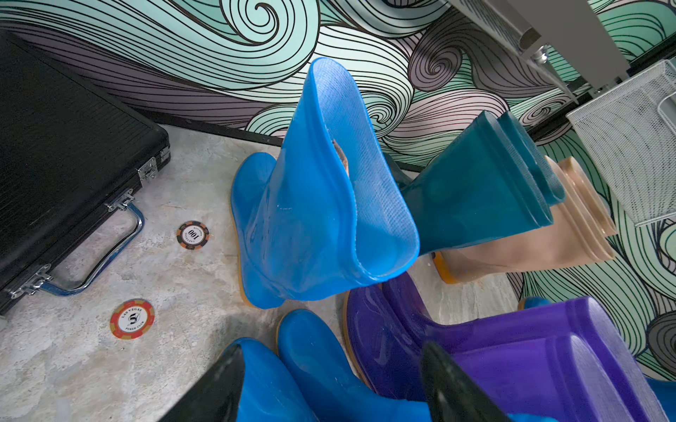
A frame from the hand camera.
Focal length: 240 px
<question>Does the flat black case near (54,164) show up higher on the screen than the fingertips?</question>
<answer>yes</answer>
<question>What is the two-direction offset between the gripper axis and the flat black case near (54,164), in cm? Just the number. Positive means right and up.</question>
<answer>[-29.4, 2.1]</answer>
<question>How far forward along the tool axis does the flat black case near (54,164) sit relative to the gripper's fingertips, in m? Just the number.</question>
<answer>0.184</answer>
